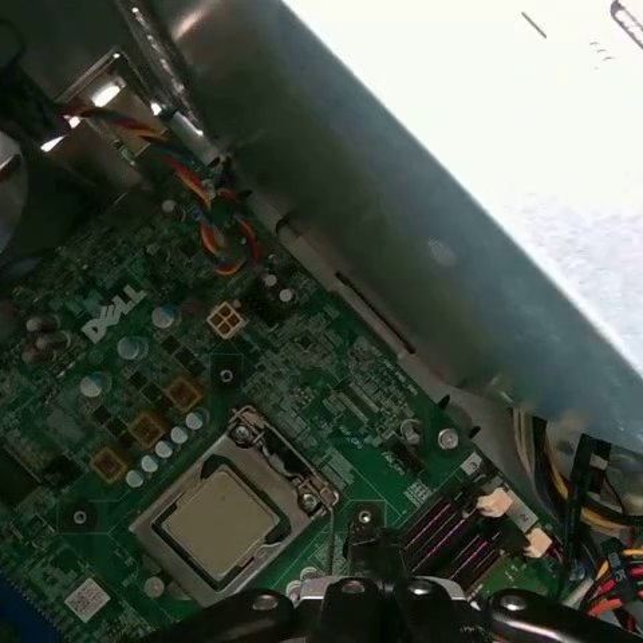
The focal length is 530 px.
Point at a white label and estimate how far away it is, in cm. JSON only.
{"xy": [89, 599], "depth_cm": 19.7}
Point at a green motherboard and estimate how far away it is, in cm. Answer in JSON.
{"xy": [123, 365], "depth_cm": 19.9}
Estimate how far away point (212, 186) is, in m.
0.202
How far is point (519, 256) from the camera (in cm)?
6.6
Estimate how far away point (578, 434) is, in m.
0.221
